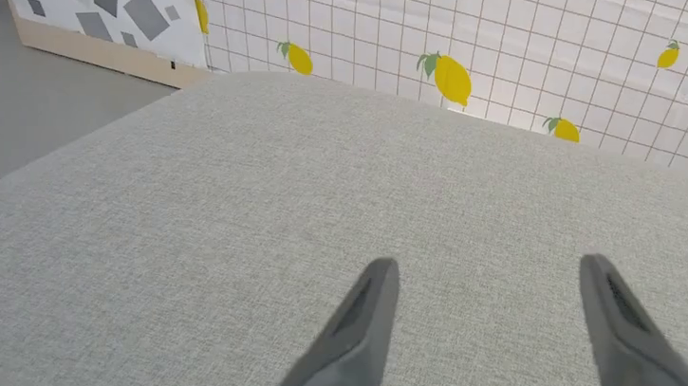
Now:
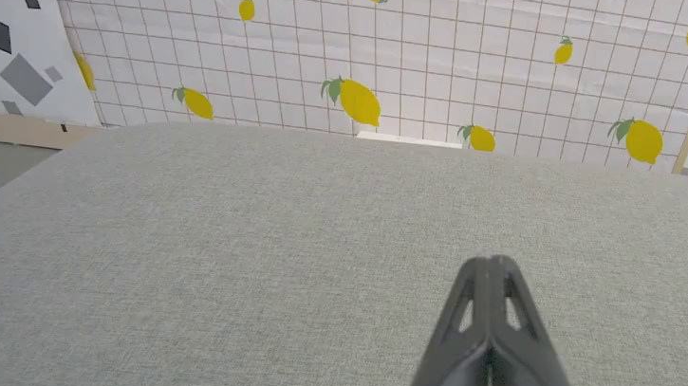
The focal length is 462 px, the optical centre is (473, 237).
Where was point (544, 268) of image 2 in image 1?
[658, 274]
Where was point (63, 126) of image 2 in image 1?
[172, 63]
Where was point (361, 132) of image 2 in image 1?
[450, 109]
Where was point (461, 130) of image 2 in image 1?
[548, 121]
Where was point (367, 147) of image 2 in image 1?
[476, 125]
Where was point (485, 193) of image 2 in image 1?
[596, 189]
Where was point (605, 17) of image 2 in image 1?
out of view
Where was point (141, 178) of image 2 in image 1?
[269, 123]
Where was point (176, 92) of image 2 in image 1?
[281, 46]
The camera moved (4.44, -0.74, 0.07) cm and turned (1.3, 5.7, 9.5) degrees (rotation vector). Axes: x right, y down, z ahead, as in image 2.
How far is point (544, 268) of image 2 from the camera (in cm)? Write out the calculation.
In image 1: (658, 274)
Lens distortion: small
Without the rotation = (658, 274) rotated by (-1.3, -5.7, -9.5) degrees = (611, 257)
Shift in x = 611 − 544 = 67 px
Pixels from centre = 611 − 473 = 138 px
Depth = (focal length × move right − pixels from centre × move ahead) / shift = (462 × 4.44 − 138 × 0.07) / 67 = (2051.28 − 9.66) / 67 = 2041.62 / 67 = 30.5 cm
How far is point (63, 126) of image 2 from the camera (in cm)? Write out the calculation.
In image 1: (172, 63)
Lens distortion: too large to triangulate
Depth by eye ≈ 99.7 cm
